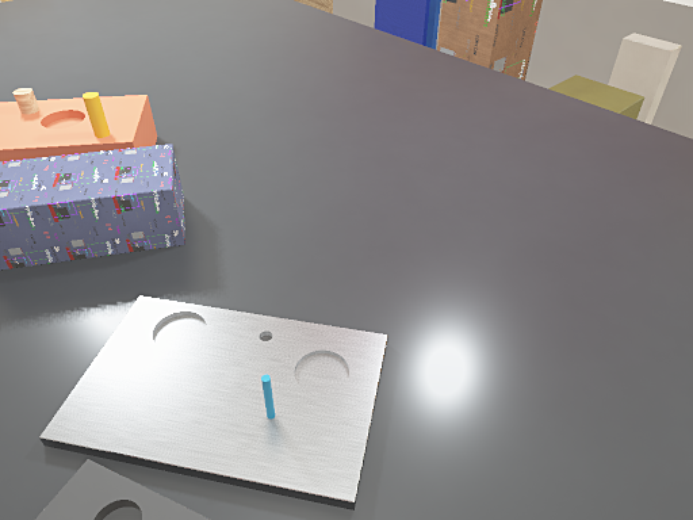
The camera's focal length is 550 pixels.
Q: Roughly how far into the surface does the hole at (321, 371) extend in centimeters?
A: 0.4 centimetres
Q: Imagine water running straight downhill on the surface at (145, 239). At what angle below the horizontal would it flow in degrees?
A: 90 degrees
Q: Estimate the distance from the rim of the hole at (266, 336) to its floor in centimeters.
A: 0.5 centimetres
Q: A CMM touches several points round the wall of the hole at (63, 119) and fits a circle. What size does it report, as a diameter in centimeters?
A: 4.7 centimetres
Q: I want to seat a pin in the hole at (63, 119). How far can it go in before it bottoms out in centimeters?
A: 1.0 centimetres
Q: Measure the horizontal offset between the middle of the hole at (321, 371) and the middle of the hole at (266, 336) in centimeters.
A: 5.8 centimetres
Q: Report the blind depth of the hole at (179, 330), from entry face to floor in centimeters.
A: 0.5 centimetres
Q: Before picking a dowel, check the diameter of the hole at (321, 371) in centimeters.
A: 4.1 centimetres
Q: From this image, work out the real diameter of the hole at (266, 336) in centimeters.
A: 1.1 centimetres
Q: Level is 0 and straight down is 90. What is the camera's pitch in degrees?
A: 40 degrees
